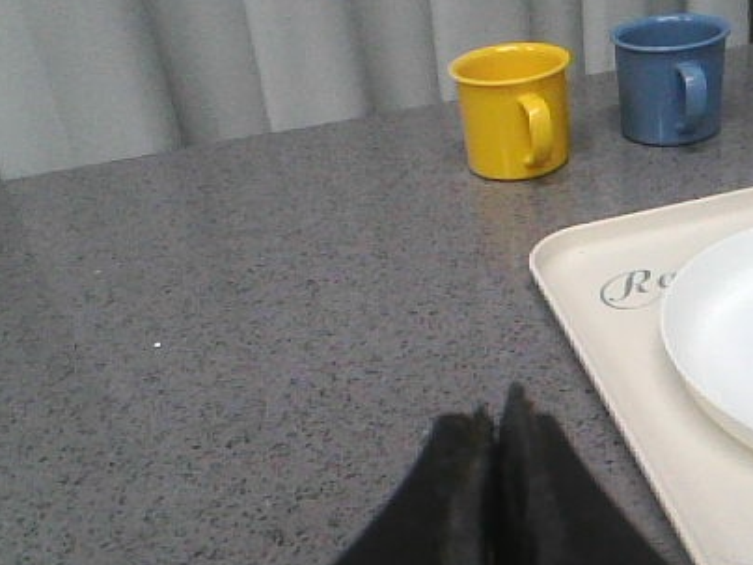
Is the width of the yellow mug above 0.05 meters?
yes
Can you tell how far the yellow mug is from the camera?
approx. 0.564 meters
